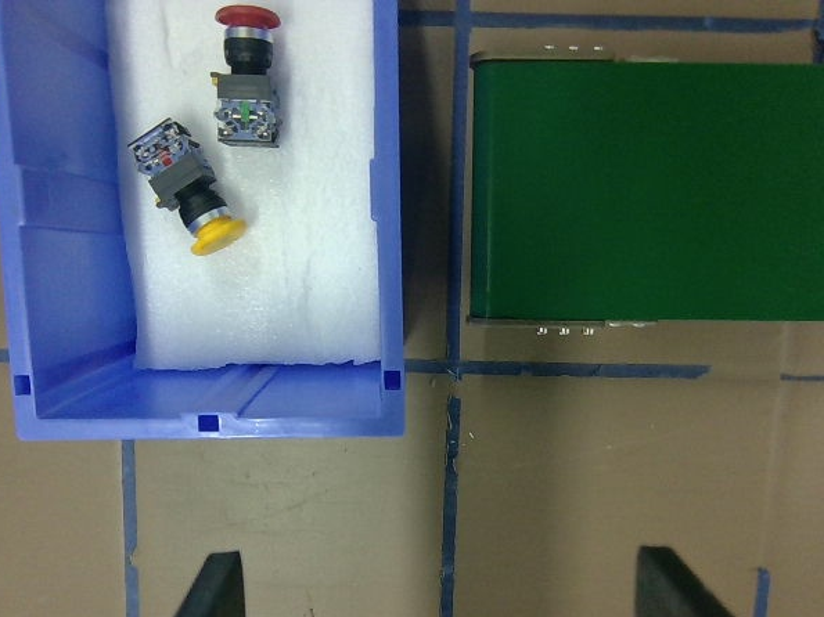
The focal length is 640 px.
**Does a leftward nudge carry the red button at 265,21 toward the centre or away from the centre of the image?**
Away from the centre.

**Should a planner that only sees the right half of the picture be able to grasp the blue bin at 78,383?**
No.

